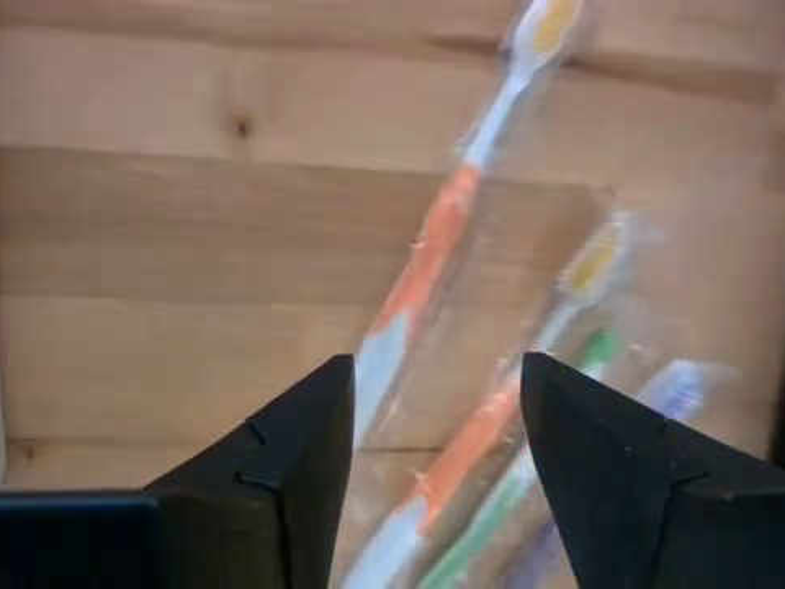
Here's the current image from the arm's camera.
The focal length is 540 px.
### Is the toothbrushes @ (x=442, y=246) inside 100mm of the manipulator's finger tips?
Yes.

